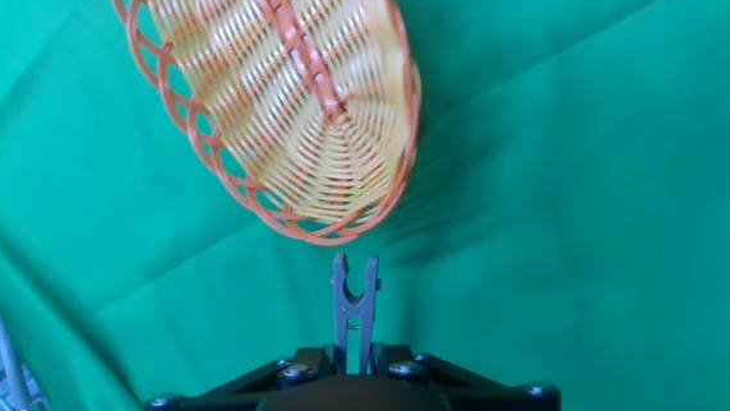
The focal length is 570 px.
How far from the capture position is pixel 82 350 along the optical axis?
501 mm

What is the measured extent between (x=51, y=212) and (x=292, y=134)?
26.3 centimetres

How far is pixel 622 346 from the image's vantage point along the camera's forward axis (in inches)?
11.13

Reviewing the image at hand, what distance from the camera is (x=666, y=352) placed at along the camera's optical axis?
274mm

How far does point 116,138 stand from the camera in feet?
1.33

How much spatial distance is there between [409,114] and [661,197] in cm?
11.6

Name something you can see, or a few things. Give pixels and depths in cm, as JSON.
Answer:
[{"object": "wicker basket", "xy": [275, 93], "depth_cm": 32.1}]

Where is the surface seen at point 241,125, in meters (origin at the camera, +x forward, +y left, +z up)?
(0.328, 0.070, 0.046)

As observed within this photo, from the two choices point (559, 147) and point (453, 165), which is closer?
point (559, 147)

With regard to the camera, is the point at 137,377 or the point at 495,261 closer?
the point at 495,261

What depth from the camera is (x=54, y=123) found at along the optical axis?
43.2 cm

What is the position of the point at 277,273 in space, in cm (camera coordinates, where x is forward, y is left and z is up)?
(37.5, 5.7, -4.4)

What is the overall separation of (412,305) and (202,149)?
0.15m

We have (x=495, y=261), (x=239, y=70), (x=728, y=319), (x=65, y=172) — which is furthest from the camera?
(x=65, y=172)

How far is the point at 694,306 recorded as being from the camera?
0.26m

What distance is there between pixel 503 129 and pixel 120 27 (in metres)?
0.25

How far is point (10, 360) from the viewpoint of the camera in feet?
1.79

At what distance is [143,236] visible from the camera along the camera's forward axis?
42.6 cm
